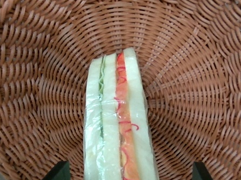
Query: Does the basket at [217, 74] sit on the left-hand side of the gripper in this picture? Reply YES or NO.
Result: NO
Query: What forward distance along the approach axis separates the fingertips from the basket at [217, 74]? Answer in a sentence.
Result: To be level with the basket at [217, 74], the gripper must still advance 7.6 centimeters.
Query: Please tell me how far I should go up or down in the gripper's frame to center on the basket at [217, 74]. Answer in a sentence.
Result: In the wrist view, the vertical jog that puts the tool tip in line with the basket at [217, 74] is 6.7 centimeters up.
